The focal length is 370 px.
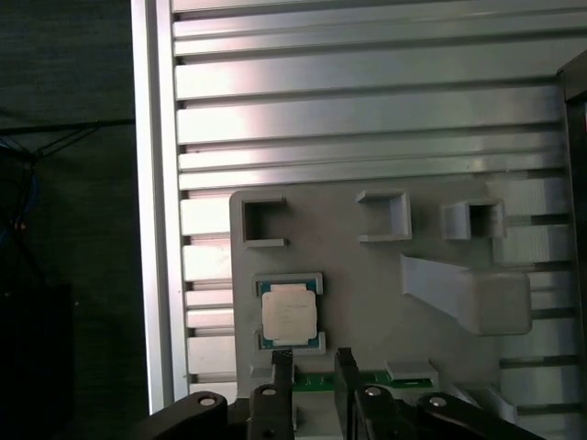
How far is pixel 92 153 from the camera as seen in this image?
3.915 feet

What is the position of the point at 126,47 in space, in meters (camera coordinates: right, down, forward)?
(-0.555, -0.592, 1.208)

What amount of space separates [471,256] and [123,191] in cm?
113.0

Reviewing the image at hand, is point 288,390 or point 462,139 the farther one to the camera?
point 462,139

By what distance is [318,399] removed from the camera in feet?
0.987

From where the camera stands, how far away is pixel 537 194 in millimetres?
306

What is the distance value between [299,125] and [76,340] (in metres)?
1.189

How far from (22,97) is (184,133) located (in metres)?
1.268

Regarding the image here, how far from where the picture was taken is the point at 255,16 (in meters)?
0.321

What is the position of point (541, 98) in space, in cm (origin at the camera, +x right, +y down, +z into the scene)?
(21.4, -10.7, 30.9)

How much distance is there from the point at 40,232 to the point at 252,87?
3.888 ft

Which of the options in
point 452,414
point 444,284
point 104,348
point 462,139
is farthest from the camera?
point 104,348

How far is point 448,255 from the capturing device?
302 mm

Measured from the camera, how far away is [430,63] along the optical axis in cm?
31.3

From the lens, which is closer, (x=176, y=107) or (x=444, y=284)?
(x=444, y=284)

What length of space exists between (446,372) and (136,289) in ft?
3.504

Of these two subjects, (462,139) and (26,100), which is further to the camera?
(26,100)

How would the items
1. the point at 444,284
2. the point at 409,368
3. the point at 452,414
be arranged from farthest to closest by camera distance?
the point at 409,368 → the point at 444,284 → the point at 452,414

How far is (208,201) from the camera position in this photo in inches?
12.47

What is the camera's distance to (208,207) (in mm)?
317

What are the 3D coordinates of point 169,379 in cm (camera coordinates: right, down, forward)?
(-10.6, 13.6, 31.4)

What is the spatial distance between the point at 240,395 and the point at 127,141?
109.6cm

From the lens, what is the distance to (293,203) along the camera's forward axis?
30.9cm
